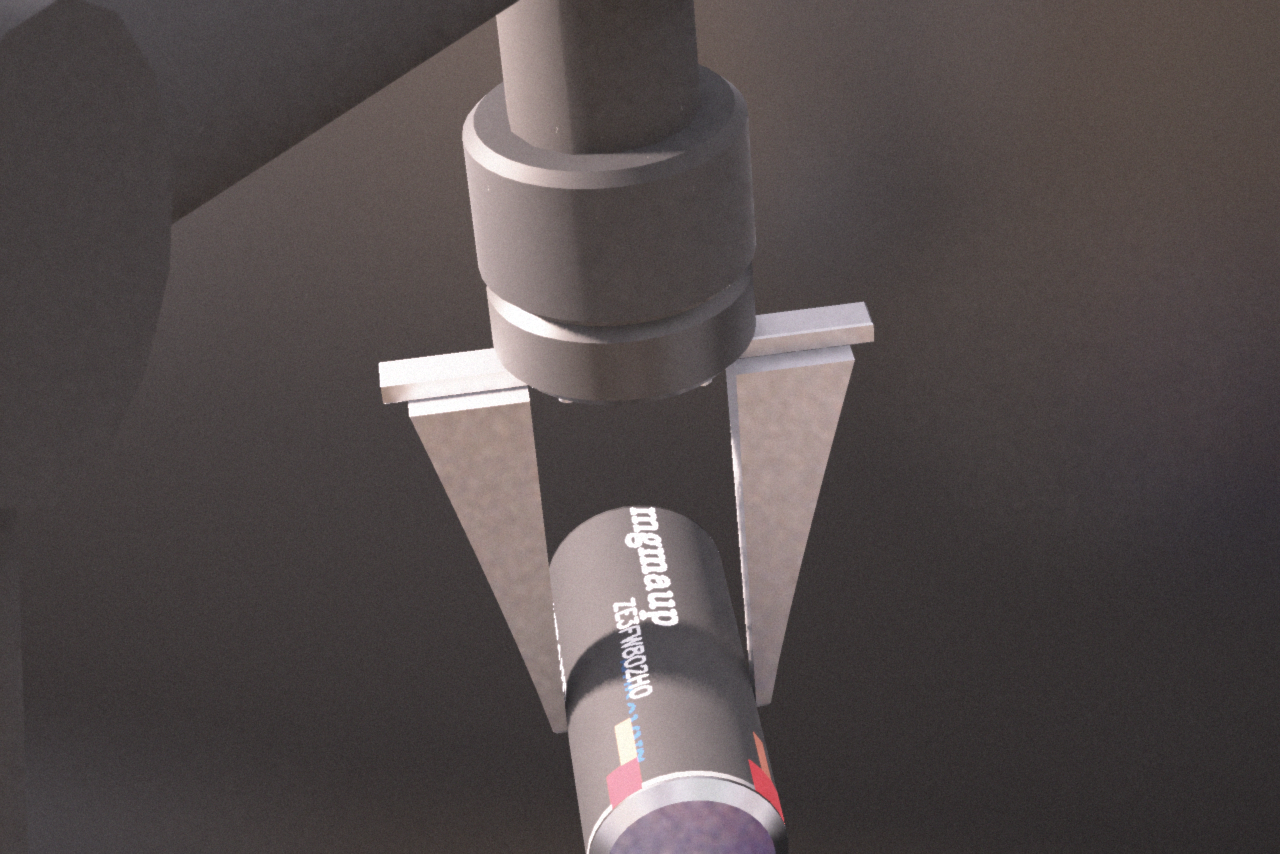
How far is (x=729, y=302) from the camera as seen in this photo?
0.697 m

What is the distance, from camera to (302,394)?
102.0 cm

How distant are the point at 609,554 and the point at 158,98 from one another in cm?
46.5

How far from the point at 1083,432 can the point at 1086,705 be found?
108 mm

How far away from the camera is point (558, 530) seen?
1021mm

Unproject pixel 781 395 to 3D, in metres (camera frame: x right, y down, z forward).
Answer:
(0.036, -0.008, 0.725)

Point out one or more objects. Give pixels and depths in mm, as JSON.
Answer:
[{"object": "can", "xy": [659, 692], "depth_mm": 755}]

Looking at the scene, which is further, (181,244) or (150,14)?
(181,244)

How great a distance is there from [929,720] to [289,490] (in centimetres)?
24.9

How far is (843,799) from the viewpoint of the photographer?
1045 millimetres

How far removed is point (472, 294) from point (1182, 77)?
0.257 m

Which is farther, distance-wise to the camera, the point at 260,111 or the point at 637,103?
the point at 637,103

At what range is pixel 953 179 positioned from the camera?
0.928 metres

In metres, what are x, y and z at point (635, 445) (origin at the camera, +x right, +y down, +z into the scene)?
(-0.002, 0.007, 0.998)

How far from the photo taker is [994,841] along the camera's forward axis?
3.406ft

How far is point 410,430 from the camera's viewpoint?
1.016 metres

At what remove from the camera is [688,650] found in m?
0.772

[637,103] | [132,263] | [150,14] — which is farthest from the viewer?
[637,103]
